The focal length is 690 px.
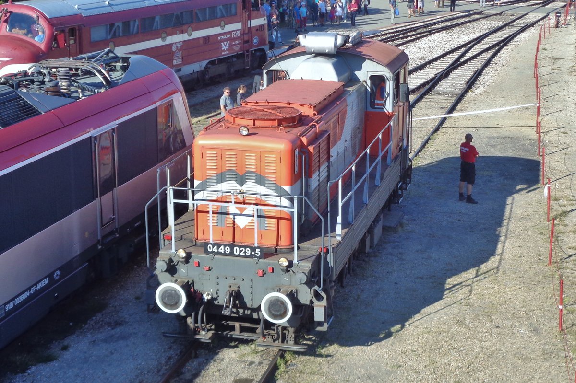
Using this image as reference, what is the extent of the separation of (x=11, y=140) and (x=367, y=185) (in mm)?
4977

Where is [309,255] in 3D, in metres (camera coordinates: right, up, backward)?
(0.26, -0.78, -8.27)

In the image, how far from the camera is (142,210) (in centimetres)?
1139

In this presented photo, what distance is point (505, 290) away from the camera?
1048 centimetres

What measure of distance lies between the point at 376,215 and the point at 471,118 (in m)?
10.9

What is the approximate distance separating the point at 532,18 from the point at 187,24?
29.6 meters

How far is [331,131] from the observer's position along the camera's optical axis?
986 cm

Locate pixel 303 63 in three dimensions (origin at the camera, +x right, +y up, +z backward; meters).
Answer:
(0.25, 2.14, -11.46)

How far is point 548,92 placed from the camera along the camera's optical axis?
2470 centimetres

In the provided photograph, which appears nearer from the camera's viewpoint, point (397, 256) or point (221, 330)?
point (221, 330)

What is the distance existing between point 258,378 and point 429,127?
44.4 feet

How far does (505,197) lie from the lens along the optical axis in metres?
14.6

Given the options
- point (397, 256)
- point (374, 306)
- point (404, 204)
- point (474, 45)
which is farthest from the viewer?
point (474, 45)

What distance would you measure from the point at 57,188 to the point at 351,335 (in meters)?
4.35

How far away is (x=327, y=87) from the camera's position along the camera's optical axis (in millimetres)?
10578

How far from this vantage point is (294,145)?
8.35 metres

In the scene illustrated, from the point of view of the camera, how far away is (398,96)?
480 inches

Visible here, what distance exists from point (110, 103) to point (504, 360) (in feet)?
21.6

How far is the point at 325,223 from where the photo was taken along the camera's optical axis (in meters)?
9.51

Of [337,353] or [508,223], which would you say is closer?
[337,353]

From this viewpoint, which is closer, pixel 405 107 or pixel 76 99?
pixel 76 99

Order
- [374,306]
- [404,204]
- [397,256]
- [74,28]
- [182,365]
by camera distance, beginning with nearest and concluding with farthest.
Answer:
1. [182,365]
2. [374,306]
3. [397,256]
4. [404,204]
5. [74,28]

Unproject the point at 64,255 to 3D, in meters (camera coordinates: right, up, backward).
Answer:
(-3.03, -0.87, -9.30)
